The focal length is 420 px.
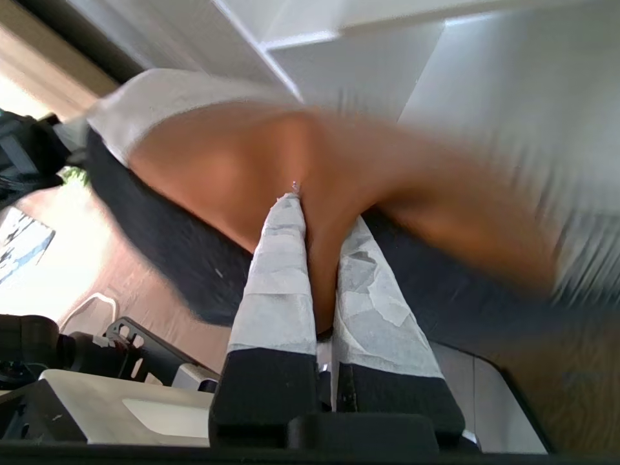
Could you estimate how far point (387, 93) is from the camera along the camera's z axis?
3.236ft

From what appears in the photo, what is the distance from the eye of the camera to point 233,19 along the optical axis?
2.264 ft

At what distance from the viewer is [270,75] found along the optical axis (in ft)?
2.556

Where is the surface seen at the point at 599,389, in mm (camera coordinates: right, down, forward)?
(465, 253, 707)

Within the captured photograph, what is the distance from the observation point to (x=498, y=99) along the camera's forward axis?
36.23 inches

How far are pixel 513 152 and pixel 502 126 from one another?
6.6 centimetres

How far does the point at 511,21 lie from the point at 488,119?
238 mm

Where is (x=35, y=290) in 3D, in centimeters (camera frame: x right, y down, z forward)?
(-150.5, 31.7, 214.8)

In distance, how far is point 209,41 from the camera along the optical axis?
0.675 m

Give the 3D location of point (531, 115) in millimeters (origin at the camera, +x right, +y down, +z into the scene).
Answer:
(439, -234, 868)

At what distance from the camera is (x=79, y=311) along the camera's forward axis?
70.66 inches

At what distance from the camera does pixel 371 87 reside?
944mm

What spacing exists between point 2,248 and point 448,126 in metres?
2.673

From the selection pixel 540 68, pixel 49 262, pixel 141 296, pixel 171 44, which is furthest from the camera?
pixel 49 262

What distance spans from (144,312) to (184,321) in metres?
0.249

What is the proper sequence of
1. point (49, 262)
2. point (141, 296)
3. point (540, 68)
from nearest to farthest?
1. point (540, 68)
2. point (141, 296)
3. point (49, 262)

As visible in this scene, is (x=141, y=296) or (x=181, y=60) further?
(x=141, y=296)

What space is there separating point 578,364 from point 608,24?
64.0 cm

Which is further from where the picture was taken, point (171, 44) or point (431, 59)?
point (431, 59)

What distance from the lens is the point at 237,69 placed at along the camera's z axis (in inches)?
28.63

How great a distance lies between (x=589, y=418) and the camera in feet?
2.289

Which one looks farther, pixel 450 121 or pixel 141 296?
pixel 141 296

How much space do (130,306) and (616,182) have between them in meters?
1.522
